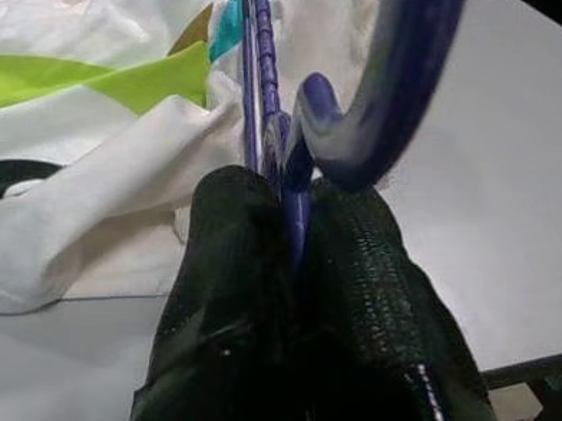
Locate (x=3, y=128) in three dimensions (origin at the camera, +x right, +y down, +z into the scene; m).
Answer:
(-0.112, -0.033, 0.225)

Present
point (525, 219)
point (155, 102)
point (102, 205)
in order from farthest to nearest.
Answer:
point (525, 219), point (155, 102), point (102, 205)

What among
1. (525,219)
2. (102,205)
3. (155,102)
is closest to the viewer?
(102,205)

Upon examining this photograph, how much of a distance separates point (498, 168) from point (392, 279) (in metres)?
0.31

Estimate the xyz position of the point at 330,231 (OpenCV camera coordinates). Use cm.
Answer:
(0.6, 0.2, 7.2)

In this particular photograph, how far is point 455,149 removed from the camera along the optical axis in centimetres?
35.5

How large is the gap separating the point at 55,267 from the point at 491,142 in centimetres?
27.6

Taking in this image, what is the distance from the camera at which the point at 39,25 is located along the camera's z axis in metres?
0.27

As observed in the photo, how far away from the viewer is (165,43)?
276 millimetres

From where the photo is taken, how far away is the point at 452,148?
0.36 meters

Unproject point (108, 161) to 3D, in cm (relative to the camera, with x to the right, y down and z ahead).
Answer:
(-5.5, -1.6, 18.0)

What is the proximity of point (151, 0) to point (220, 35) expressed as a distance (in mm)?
66

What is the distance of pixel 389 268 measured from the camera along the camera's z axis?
6.6 centimetres

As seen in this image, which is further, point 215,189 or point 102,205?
point 102,205

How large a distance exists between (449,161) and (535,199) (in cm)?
5.1

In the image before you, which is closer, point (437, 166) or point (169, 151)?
point (169, 151)

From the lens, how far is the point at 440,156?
1.134 ft

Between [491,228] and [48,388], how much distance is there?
0.22m

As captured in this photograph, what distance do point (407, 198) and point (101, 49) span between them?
17.6cm

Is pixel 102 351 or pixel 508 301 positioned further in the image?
pixel 508 301

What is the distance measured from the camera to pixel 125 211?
0.19 metres

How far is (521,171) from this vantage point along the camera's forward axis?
0.35m

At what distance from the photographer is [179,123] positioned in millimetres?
184
